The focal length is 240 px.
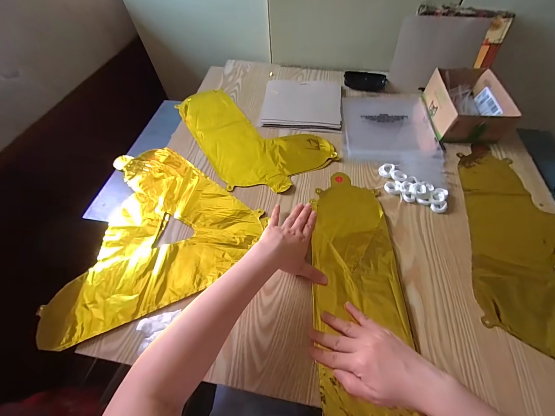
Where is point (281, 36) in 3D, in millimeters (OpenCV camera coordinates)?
(13, -501, 703)

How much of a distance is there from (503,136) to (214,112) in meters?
0.68

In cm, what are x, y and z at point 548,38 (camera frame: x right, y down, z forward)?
(86.6, -54.2, 76.9)

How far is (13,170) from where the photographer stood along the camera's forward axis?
681 millimetres

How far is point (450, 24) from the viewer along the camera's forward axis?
0.57 metres

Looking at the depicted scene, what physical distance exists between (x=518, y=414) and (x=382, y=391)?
0.18 meters

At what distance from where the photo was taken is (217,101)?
65.5cm

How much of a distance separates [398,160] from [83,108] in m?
1.04

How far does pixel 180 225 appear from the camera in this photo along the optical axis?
1.469 feet

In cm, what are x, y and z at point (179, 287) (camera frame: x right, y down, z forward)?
(-15.8, 12.7, 38.8)

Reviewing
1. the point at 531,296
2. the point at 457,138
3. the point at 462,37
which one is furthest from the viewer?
the point at 462,37

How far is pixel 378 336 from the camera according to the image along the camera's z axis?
313 mm

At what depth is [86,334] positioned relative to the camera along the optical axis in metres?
0.36

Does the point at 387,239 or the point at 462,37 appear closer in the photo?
the point at 387,239

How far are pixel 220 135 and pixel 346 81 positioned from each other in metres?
0.39

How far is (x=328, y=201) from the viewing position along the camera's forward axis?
46.6 cm

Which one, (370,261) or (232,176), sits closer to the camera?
(370,261)

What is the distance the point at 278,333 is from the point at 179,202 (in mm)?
299

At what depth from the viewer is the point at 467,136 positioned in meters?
0.52

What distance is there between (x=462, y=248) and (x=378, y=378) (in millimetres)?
270

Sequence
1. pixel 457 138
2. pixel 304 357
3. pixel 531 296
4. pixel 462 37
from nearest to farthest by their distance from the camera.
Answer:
pixel 304 357
pixel 531 296
pixel 457 138
pixel 462 37

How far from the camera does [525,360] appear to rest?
32.2cm
